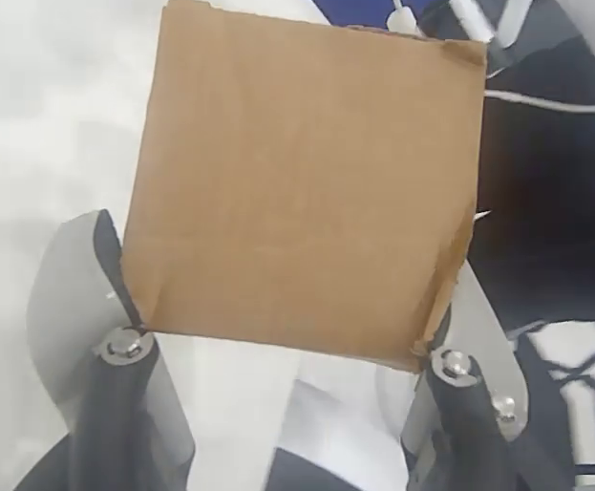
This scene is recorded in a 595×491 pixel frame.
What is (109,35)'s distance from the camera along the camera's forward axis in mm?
288

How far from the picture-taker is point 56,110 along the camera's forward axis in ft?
0.803

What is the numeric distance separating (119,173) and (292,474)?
617 millimetres

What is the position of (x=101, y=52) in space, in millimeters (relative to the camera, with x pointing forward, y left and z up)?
(280, 121, 120)

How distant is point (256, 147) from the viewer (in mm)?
100

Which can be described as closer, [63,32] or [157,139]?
[157,139]

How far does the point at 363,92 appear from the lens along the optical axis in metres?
0.103

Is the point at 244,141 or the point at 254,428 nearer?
the point at 244,141

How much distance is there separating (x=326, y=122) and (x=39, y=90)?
0.209 meters

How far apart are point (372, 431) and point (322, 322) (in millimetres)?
836

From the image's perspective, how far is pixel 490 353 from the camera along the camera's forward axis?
97mm

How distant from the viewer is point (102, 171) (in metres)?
0.253

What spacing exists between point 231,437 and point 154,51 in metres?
0.255

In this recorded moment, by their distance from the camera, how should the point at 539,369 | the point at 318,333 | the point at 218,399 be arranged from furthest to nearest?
the point at 539,369 → the point at 218,399 → the point at 318,333

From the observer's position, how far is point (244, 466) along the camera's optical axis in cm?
25.3

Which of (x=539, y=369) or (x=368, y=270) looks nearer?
(x=368, y=270)

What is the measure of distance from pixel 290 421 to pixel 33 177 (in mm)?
601

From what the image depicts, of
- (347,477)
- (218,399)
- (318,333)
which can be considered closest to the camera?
(318,333)

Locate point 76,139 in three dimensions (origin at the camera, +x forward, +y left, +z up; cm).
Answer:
(24.7, 12.0, 5.8)

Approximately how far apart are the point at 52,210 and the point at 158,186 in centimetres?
15.6

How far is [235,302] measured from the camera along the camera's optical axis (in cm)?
9.6

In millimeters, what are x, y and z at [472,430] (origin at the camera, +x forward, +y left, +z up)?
(77, -30, -32)

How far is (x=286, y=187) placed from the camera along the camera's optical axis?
0.323ft
